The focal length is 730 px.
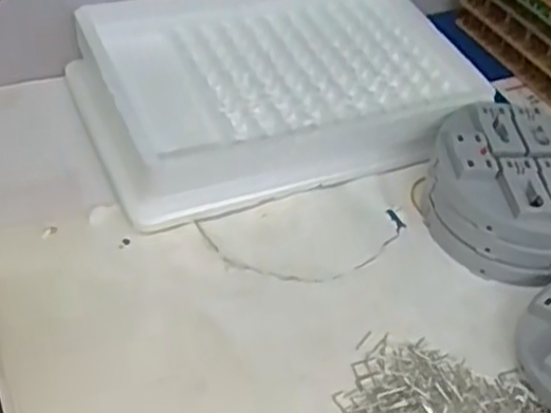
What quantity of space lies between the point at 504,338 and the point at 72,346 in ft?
0.743

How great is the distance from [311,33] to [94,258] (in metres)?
0.233

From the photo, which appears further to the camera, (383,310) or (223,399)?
(383,310)

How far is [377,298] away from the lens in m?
0.409

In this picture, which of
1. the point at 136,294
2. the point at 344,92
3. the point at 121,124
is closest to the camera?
the point at 136,294

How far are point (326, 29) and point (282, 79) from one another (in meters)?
0.078

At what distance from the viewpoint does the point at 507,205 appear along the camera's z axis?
1.327 feet

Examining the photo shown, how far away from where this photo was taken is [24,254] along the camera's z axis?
1.282 ft

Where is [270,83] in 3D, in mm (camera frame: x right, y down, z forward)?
(-3, -80, 470)

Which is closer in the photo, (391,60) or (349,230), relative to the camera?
(349,230)

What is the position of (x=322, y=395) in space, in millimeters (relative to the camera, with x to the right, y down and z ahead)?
(23, 94, 360)

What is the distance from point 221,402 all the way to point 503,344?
0.155 metres

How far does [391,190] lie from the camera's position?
0.468 m

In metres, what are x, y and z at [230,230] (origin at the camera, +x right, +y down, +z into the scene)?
(-0.027, 0.014, 0.431)

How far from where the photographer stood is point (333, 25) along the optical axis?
53.9cm

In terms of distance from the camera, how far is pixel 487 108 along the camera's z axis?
17.86 inches

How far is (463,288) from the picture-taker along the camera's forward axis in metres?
0.418

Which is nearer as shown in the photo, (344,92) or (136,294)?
(136,294)

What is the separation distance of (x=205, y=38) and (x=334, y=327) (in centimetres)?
23.1

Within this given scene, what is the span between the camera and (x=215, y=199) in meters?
0.425

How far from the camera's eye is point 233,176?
423mm

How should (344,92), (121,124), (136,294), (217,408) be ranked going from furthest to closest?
(344,92) → (121,124) → (136,294) → (217,408)

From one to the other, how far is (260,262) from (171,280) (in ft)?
0.172
